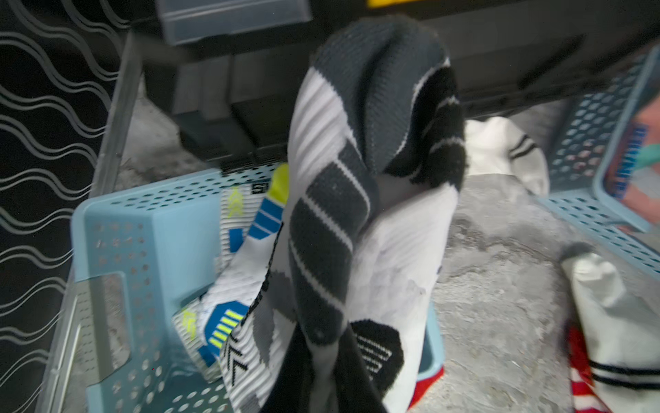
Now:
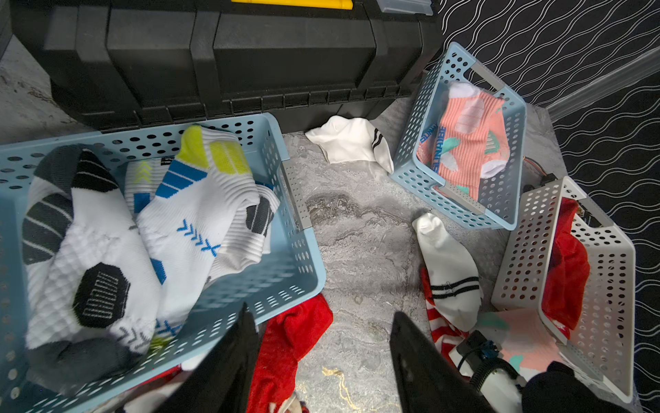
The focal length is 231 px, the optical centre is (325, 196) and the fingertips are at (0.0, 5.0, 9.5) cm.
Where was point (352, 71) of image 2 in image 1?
[524, 70]
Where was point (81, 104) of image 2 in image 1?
[203, 150]
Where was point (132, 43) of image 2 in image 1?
[255, 91]
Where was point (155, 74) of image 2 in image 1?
[274, 116]
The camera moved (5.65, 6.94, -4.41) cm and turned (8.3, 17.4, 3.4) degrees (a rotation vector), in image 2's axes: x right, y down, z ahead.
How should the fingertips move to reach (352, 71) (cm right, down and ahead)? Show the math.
In image 1: (524, 70)
Lens distortion: small
Without the rotation = (524, 70) rotated by (-8.3, -17.4, -3.4) degrees = (412, 120)
Disparity in x = 412 - 352 = 60 px
Pixels from centre = 412 - 325 = 87 px
Depth = (focal length * move right - pixels from centre * move ahead) / disparity = (231 * 5.65 - 87 * (-4.41)) / 60 = (1305.15 - (-383.67)) / 60 = 1688.82 / 60 = 28.1 cm
Right of the camera ~ 3.3 cm
Down from the camera ~ -14.2 cm
Offset = (right, down, depth) - fingertips = (3.3, -14.2, 28.1) - (0.0, 5.0, 9.5) = (3.3, -19.2, 18.6) cm
Between the fingers? no
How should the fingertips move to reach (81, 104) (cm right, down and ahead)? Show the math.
In image 1: (203, 150)
Lens distortion: small
Without the rotation = (203, 150) rotated by (-8.3, -17.4, -3.4) degrees = (94, 188)
Disparity in y = 188 - 104 = 84 px
Pixels from centre = 188 - 196 = -8 px
Depth = (focal length * move down - pixels from centre * move ahead) / disparity = (231 * 6.94 - (-8) * (-4.41)) / 84 = (1603.14 - 35.28) / 84 = 1567.86 / 84 = 18.7 cm
Right of the camera ~ -19.8 cm
Down from the camera ~ -6.9 cm
Offset = (right, down, depth) - fingertips = (-19.8, -6.9, 18.7) - (0.0, 5.0, 9.5) = (-19.8, -11.9, 9.2) cm
Between the fingers? no
